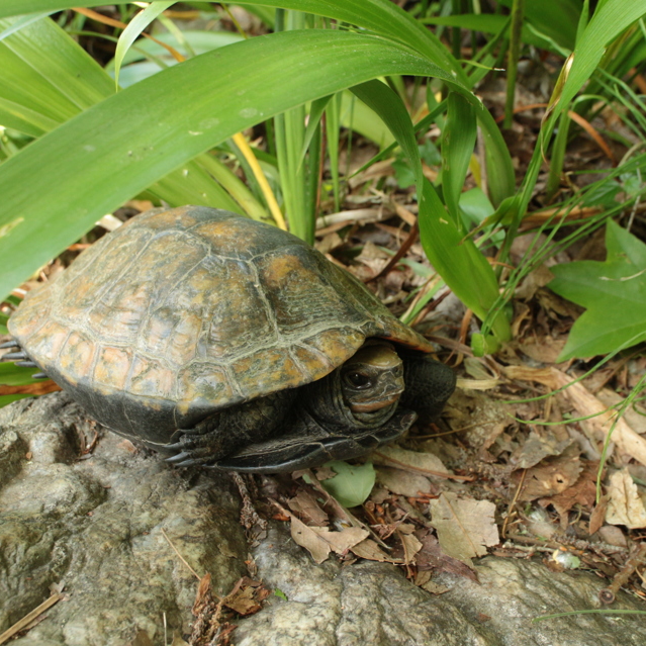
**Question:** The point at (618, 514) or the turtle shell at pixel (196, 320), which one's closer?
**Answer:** The turtle shell at pixel (196, 320).

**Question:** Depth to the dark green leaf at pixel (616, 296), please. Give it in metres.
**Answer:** 0.30 metres.

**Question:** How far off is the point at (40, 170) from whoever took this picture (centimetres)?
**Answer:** 15 centimetres.

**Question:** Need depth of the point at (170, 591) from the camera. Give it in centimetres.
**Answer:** 20 centimetres.

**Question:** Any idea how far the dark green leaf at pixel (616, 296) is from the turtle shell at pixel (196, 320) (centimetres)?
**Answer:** 18 centimetres.

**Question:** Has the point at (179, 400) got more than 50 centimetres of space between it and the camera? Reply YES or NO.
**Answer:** NO.

